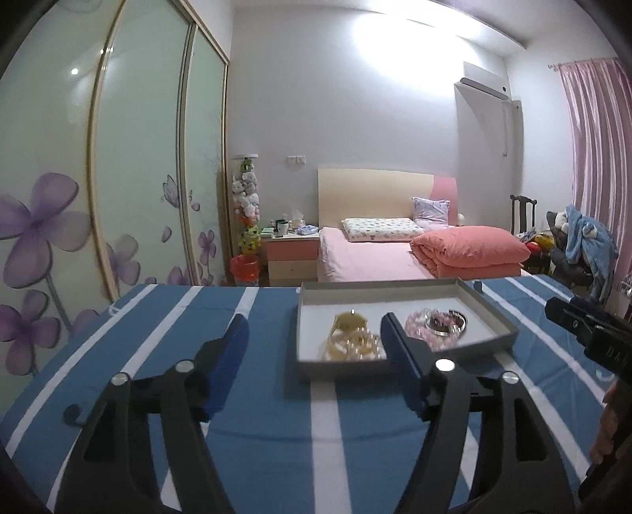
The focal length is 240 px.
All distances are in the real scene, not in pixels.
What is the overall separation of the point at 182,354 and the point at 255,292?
0.211 metres

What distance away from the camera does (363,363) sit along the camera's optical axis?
9.63 inches

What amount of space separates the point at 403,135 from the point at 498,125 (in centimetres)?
144.6

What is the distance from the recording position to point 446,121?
2028 mm

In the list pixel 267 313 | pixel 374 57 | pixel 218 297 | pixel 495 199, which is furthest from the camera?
pixel 495 199

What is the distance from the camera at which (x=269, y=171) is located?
7.049 ft

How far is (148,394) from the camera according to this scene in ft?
0.190

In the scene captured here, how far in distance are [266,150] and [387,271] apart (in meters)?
1.565

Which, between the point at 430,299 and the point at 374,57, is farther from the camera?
the point at 374,57

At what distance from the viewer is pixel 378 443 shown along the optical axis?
17.2 cm

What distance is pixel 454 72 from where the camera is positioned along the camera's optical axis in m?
1.821

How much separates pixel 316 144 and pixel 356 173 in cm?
45.8

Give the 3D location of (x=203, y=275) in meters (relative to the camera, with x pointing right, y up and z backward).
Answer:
(-0.824, -0.132, -1.654)

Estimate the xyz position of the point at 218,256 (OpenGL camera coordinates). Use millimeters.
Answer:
(-841, 16, -1994)

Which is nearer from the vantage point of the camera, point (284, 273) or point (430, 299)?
point (430, 299)

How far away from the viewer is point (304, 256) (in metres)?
2.034

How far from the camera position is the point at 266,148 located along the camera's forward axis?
208.0 centimetres
